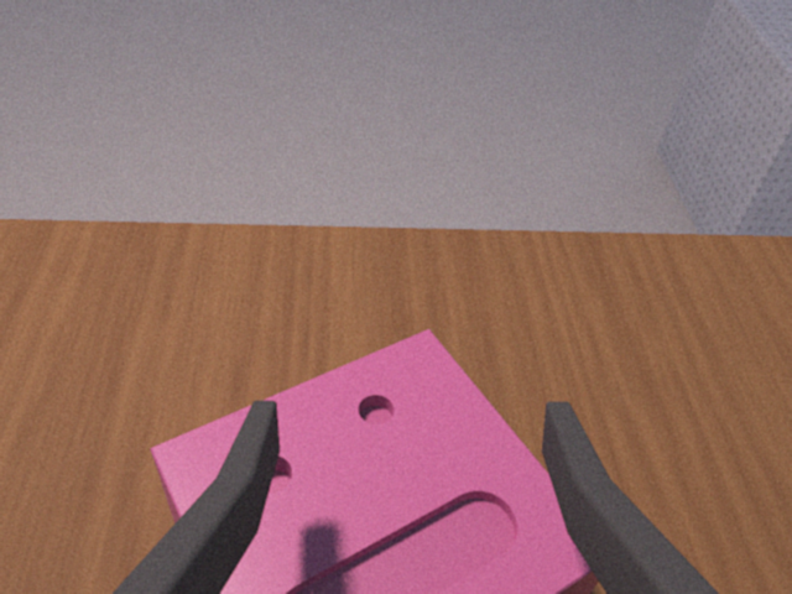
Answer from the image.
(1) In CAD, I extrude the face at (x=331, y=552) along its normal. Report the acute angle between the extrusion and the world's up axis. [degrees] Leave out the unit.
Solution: 0
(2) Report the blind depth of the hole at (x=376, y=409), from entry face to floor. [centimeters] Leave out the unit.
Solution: 0.6
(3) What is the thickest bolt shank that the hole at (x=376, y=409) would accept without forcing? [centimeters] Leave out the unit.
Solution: 1.1
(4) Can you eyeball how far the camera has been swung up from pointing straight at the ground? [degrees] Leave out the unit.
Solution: 44
